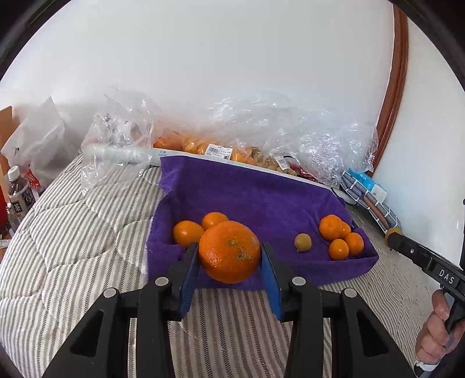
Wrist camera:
[INFO] direct distance the large orange @ (228, 247)–the purple towel @ (280, 208): 219 mm
[INFO] the large orange @ (228, 247) grip opening: 38 mm
[INFO] the large orange @ (228, 247)/the purple towel farther from lens: the purple towel
